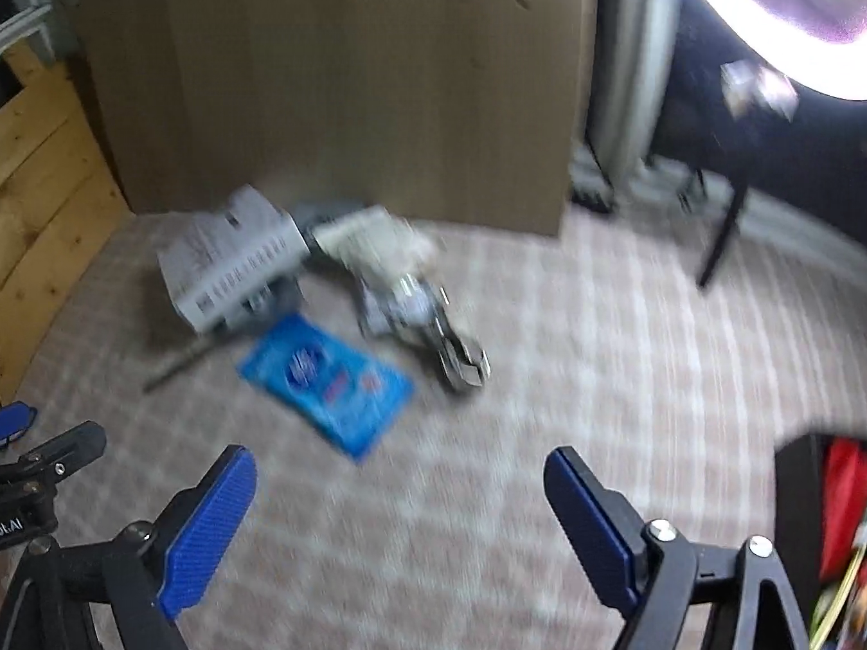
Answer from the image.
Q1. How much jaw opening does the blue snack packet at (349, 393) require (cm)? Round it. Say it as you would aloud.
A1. six centimetres

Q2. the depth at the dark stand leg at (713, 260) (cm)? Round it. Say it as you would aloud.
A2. twenty-seven centimetres

